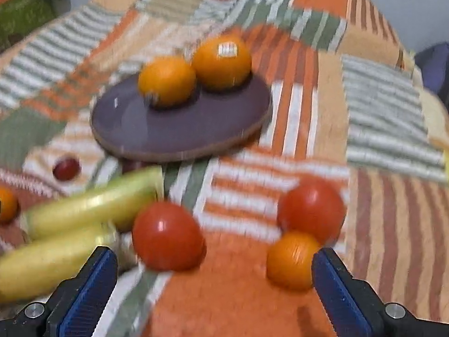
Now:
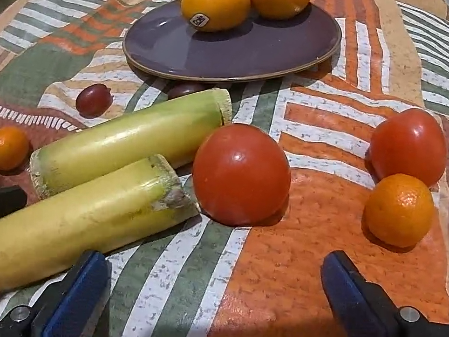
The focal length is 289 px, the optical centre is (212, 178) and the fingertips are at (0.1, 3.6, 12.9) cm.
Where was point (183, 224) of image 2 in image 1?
[126, 269]
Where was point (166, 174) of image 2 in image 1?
[113, 235]
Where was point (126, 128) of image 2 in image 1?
[86, 200]
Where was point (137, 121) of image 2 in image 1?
[94, 195]
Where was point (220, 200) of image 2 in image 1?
[151, 254]
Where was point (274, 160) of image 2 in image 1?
[190, 228]
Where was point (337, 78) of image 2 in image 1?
[264, 145]
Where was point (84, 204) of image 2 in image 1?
[57, 249]
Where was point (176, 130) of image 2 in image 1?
[122, 203]
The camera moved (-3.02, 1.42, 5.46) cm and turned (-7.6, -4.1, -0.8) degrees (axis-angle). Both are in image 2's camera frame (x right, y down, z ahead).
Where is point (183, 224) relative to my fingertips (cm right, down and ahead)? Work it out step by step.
Match in image 1: (126, 269)
Lens distortion: too large to triangulate
Depth by eye ≈ 12.7 cm
Right of the camera = (x − centre x) × depth / focal length = (183 − 212) × 12.7 / 289 = -1.3 cm
Down from the camera = (y − centre y) × depth / focal length = (224 − 178) × 12.7 / 289 = 2.0 cm
Offset = (right, down, depth) − fingertips = (-1.3, 2.0, 12.7) − (0.1, 3.6, 12.9) = (-1.4, -1.6, -0.2) cm
Between the fingers? maybe
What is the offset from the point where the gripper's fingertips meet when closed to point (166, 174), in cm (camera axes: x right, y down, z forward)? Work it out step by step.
Match in image 1: (113, 235)
Lens distortion: too large to triangulate
Depth by eye ≈ 11.6 cm
Right of the camera = (x − centre x) × depth / focal length = (166 − 212) × 11.6 / 289 = -1.8 cm
Down from the camera = (y − centre y) × depth / focal length = (174 − 178) × 11.6 / 289 = -0.2 cm
Offset = (right, down, depth) − fingertips = (-1.8, -0.2, 11.6) − (0.1, 3.6, 12.9) = (-1.9, -3.8, -1.3) cm
Between the fingers? no
